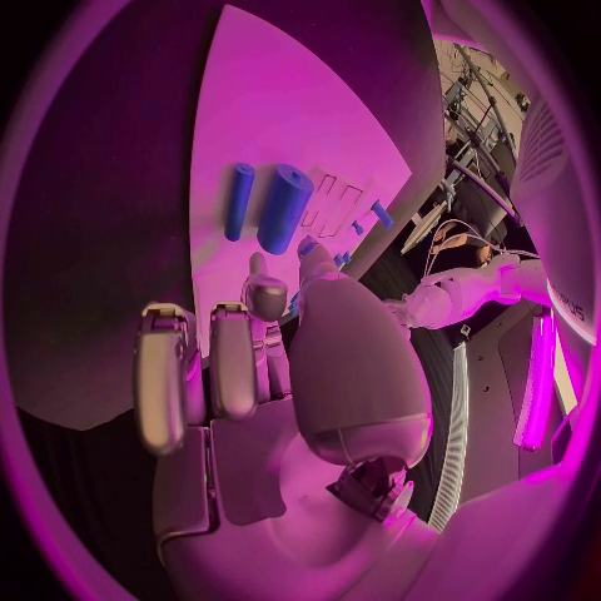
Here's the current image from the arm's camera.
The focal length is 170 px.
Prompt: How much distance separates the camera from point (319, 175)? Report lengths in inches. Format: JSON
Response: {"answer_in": 5.5}

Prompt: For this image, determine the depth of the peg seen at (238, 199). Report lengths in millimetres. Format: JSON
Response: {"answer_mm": 102}

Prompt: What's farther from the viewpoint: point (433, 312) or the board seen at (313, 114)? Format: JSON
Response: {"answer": "point (433, 312)"}

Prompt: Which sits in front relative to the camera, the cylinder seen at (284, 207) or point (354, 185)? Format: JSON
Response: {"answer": "cylinder seen at (284, 207)"}

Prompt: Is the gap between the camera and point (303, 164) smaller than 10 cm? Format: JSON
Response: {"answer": false}

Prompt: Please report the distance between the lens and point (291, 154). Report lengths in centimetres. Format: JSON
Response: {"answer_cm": 11.4}

